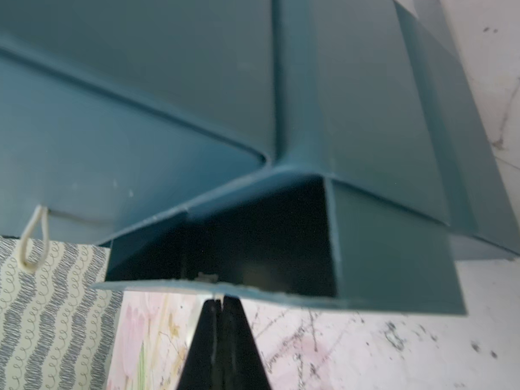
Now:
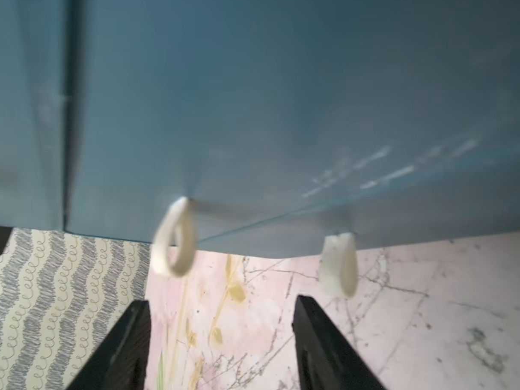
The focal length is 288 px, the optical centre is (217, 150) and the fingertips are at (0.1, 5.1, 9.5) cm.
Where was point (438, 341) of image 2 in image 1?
[367, 331]
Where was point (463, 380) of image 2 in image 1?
[380, 356]
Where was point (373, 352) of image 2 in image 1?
[325, 339]
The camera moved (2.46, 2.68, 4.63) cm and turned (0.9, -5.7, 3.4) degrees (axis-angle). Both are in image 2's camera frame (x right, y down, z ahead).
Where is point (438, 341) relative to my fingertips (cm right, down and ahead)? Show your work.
Match in image 1: (367, 331)
Lens distortion: small
Corrected for the turn = (367, 331) rotated by (-0.9, 5.7, -3.4) degrees = (419, 338)
Disparity in x = 419 - 438 = -19 px
Pixels from centre = 419 - 217 = 202 px
Depth = (focal length * move right - pixels from centre * move ahead) / disparity = (288 * 2.46 - 202 * 4.63) / (-19) = (708.48 - 935.26) / (-19) = -226.78 / (-19) = 11.9 cm
Right of the camera ~ 9.1 cm
Down from the camera ~ 7.4 cm
From the fingertips = (right, down, depth) - fingertips = (9.1, 7.4, 11.9) - (0.1, 5.1, 9.5) = (9.0, 2.3, 2.4) cm
Between the fingers? no
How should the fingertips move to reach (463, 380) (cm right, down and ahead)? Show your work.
Match in image 1: (380, 356)
Lens distortion: small
Corrected for the turn = (380, 356) rotated by (-0.9, 5.7, -3.4) degrees = (436, 366)
Disparity in x = 436 - 463 = -27 px
Pixels from centre = 436 - 217 = 219 px
Depth = (focal length * move right - pixels from centre * move ahead) / disparity = (288 * 2.46 - 219 * 4.63) / (-27) = (708.48 - 1013.97) / (-27) = -305.49 / (-27) = 11.3 cm
Right of the camera ~ 9.7 cm
Down from the camera ~ 8.5 cm
From the fingertips = (right, down, depth) - fingertips = (9.7, 8.5, 11.3) - (0.1, 5.1, 9.5) = (9.6, 3.4, 1.8) cm
Between the fingers? no
